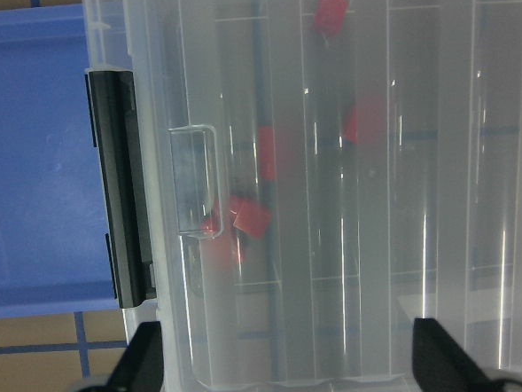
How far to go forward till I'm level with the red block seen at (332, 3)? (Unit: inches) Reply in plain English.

The remaining forward travel before the fingers are even with the red block seen at (332, 3) is 10.1 inches.

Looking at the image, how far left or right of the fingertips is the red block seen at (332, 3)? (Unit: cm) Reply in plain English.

Measured sideways from the fingers, the position of the red block seen at (332, 3) is 6.2 centimeters right.

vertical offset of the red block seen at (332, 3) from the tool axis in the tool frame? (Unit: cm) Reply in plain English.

The TCP, moving up or down in the gripper's own frame to center on the red block seen at (332, 3), needs to go 19.9 centimeters up.

